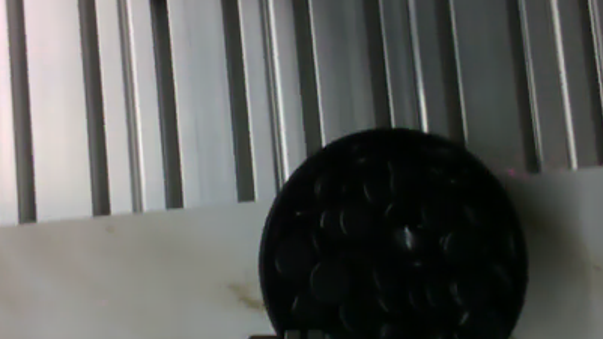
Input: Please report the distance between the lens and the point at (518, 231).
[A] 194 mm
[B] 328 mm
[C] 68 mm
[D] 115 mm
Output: [B]
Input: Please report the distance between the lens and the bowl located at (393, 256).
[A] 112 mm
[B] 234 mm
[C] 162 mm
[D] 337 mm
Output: [D]
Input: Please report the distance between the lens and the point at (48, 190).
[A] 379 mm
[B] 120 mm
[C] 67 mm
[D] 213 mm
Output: [A]
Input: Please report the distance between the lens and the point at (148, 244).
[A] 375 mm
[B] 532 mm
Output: [A]
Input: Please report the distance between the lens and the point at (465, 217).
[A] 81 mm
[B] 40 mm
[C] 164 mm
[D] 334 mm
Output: [D]
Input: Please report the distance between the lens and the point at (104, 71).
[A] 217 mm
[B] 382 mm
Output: [B]
